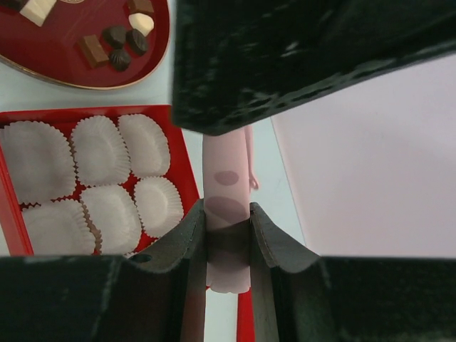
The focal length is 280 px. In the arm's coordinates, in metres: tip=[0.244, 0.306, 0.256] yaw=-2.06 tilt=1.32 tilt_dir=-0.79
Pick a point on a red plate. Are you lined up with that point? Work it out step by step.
Red plate: pixel (46, 51)
Where the gripper would land if lowered vertically: (70, 229)
Error right in the picture ≈ -0.054 m
Error up in the picture ≈ 0.193 m
Picture right, in the arm's axes = (cos(yaw), sin(yaw)) = (cos(-2.06), sin(-2.06)) = (-0.470, -0.883)
Picture up, in the arm's axes = (-sin(yaw), cos(yaw)) = (0.883, -0.470)
Move = error right × picture right + error up × picture up = -0.054 × (-0.470, -0.883) + 0.193 × (0.883, -0.470) = (0.196, -0.043) m
Target = tip + move = (0.244, 0.306) + (0.196, -0.043) = (0.440, 0.263) m
Distance to move = √(0.196² + (-0.043)²) = 0.201 m
Lined up (within 0.02 m)? 0.201 ≥ 0.02, so no
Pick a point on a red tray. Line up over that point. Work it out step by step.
Red tray: pixel (64, 119)
Where the gripper would land if lowered vertically: (70, 229)
Error right in the picture ≈ -0.028 m
Error up in the picture ≈ 0.113 m
Picture right, in the arm's axes = (cos(yaw), sin(yaw)) = (cos(-2.06), sin(-2.06)) = (-0.470, -0.883)
Picture up, in the arm's axes = (-sin(yaw), cos(yaw)) = (0.883, -0.470)
Move = error right × picture right + error up × picture up = -0.028 × (-0.470, -0.883) + 0.113 × (0.883, -0.470) = (0.113, -0.028) m
Target = tip + move = (0.244, 0.306) + (0.113, -0.028) = (0.357, 0.278) m
Distance to move = √(0.113² + (-0.028)²) = 0.116 m
Lined up before the move (within 0.02 m)? 0.116 ≥ 0.02, so no
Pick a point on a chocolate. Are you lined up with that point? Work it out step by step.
Chocolate: pixel (137, 40)
Where the gripper would land if lowered vertically: (70, 229)
Error right in the picture ≈ 0.043 m
Error up in the picture ≈ 0.264 m
Picture right, in the arm's axes = (cos(yaw), sin(yaw)) = (cos(-2.06), sin(-2.06)) = (-0.470, -0.883)
Picture up, in the arm's axes = (-sin(yaw), cos(yaw)) = (0.883, -0.470)
Move = error right × picture right + error up × picture up = 0.043 × (-0.470, -0.883) + 0.264 × (0.883, -0.470) = (0.213, -0.162) m
Target = tip + move = (0.244, 0.306) + (0.213, -0.162) = (0.457, 0.144) m
Distance to move = √(0.213² + (-0.162)²) = 0.268 m
Lined up (within 0.02 m)? 0.268 ≥ 0.02, so no
